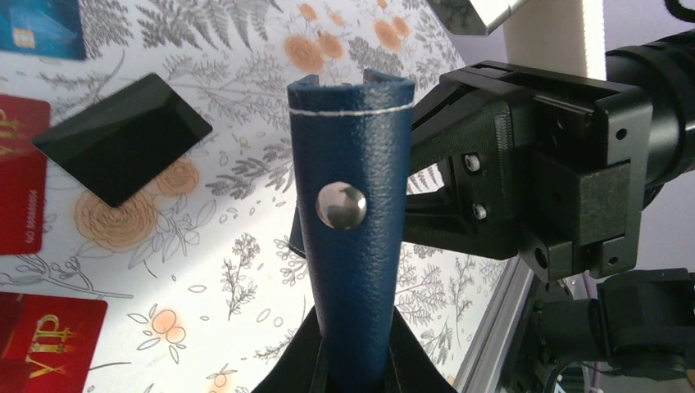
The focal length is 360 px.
Operator: Is the pixel column number of the red VIP card at (52,325) higher than that of the image's centre column?
Robot: no
Operator: With y measured upward from the image's bottom edge, which of the black card at (116,143) or the red VIP card at (52,325) comes first when sorting by y descending?
Robot: the black card
Operator: Which side of the photo, top or bottom, should a crop start from so that the blue VIP card at (39,22) disappears before the black card at (116,143)?
Robot: top
Operator: If you covered the right half of this photo with your hand, would most of the red VIP card at (52,325) still be visible?
Robot: yes
